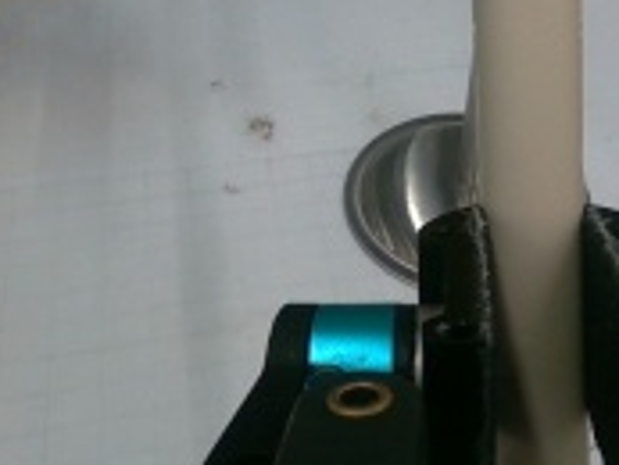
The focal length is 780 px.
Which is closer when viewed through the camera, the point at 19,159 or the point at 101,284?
the point at 101,284

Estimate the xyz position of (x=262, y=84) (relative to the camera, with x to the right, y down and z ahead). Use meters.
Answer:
(-0.029, -0.099, 0.536)

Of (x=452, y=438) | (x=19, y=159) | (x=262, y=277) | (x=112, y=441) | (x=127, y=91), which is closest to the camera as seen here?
(x=452, y=438)

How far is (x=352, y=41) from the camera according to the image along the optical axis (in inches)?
22.18

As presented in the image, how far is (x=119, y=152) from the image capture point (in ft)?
1.632

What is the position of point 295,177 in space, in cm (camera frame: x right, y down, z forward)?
(-0.7, -3.3, 47.8)

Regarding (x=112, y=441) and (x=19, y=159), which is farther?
(x=19, y=159)

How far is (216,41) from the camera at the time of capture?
568 millimetres

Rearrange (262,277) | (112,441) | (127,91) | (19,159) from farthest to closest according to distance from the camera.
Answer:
(127,91) → (19,159) → (262,277) → (112,441)

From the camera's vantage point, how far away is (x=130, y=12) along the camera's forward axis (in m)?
0.592

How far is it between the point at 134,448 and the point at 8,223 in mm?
162

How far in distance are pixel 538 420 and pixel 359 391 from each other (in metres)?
0.041

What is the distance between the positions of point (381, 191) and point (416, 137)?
51mm

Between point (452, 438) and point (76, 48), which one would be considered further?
point (76, 48)

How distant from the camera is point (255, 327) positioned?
1.337ft

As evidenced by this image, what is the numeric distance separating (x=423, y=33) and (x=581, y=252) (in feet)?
1.625

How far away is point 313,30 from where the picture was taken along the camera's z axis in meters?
0.573

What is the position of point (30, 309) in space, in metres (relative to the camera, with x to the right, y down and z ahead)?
(-0.138, 0.039, 0.424)

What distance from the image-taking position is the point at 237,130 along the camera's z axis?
19.94 inches

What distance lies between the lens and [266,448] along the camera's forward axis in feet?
0.246

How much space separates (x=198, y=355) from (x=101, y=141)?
172 mm

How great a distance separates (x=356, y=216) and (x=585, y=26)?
266 mm

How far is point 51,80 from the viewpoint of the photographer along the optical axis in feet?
1.785
